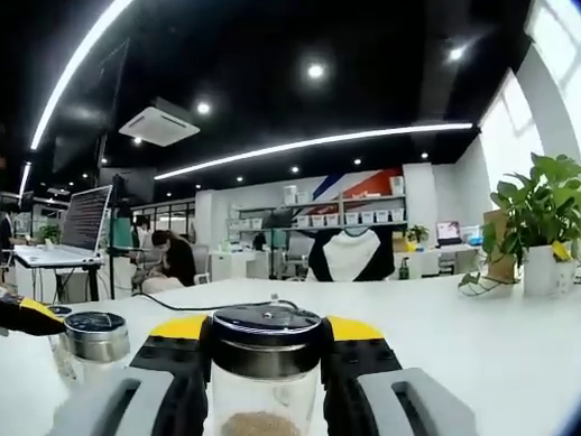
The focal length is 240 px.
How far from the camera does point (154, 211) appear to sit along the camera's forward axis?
17.687 feet

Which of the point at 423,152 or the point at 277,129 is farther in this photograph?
the point at 423,152

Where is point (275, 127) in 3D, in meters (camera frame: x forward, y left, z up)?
(3.844, 0.240, 1.556)

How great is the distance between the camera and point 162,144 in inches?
128.53

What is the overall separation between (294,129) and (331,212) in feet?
6.89

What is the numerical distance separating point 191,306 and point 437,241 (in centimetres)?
294.4

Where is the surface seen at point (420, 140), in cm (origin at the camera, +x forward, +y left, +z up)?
(420.5, -272.8, 156.4)

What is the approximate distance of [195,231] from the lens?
5.34 meters

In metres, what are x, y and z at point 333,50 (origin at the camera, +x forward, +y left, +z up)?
(2.122, -0.529, 1.840)

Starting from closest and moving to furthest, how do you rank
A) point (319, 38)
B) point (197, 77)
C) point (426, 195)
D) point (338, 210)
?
point (319, 38) → point (197, 77) → point (426, 195) → point (338, 210)

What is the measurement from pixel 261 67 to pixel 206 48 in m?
0.71

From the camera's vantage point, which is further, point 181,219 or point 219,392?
point 181,219

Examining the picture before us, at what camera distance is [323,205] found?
17.519 ft

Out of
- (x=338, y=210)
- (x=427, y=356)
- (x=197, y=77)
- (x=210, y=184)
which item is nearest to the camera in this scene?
(x=427, y=356)

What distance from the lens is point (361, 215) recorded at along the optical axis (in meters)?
4.89

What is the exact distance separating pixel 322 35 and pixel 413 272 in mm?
2703

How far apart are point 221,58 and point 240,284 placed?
2.43 m

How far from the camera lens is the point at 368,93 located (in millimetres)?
2914

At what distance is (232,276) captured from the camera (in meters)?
3.35

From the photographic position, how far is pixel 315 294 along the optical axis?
0.80 metres

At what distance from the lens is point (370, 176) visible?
5.13 metres

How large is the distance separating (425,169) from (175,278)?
504.2 centimetres

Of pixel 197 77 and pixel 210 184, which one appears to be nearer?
pixel 197 77
